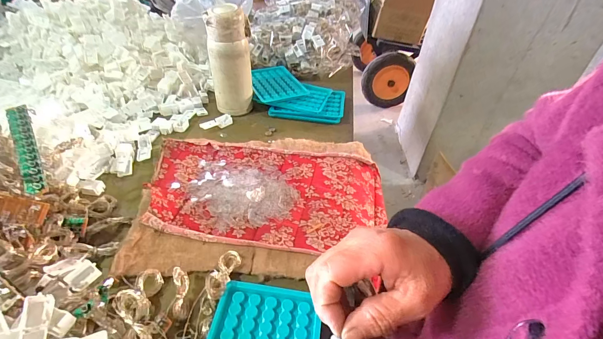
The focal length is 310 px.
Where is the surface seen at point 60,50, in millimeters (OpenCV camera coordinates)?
(-435, -217, 562)

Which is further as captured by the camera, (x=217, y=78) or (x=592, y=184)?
(x=217, y=78)

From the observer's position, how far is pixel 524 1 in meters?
0.947

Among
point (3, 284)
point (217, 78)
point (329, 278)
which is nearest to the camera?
point (329, 278)

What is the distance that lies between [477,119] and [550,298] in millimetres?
1282

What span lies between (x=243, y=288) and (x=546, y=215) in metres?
0.254

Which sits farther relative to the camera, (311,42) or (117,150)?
(311,42)

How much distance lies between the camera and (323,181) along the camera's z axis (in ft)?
1.439

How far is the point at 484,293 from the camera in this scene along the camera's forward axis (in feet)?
0.763

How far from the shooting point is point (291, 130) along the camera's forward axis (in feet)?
1.792

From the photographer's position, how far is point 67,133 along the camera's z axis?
1.462 ft

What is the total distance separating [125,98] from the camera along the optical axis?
0.550 meters

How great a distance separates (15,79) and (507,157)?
784 mm

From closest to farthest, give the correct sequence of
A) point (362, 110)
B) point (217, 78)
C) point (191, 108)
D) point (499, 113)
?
1. point (217, 78)
2. point (191, 108)
3. point (499, 113)
4. point (362, 110)

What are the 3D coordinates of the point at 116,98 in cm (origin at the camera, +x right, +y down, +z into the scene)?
(-32.5, -12.4, 54.5)

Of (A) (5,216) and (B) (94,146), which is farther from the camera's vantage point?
(B) (94,146)

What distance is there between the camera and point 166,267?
0.335m

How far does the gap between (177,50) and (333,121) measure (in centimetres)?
34.9

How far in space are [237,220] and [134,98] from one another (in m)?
0.339

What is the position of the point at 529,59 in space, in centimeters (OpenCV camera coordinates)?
(78.0, -37.6, 106.4)

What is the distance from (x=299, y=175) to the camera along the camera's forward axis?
44.5cm

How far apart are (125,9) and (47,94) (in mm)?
226

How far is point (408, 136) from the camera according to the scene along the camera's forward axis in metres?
1.526
